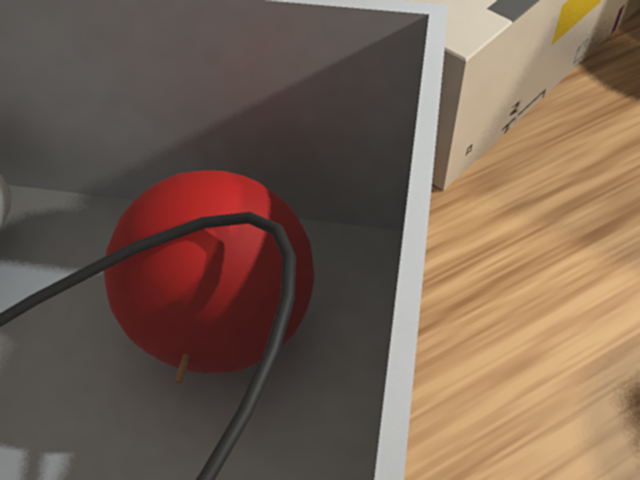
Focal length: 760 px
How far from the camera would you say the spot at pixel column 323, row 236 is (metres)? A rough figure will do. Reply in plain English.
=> Somewhere near 0.34m.
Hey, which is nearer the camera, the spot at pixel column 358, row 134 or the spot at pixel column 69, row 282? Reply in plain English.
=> It looks like the spot at pixel column 69, row 282 is nearer.
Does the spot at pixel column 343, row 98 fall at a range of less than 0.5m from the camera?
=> yep
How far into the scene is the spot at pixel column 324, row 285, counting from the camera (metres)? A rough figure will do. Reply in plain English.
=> Looks like 0.33m.
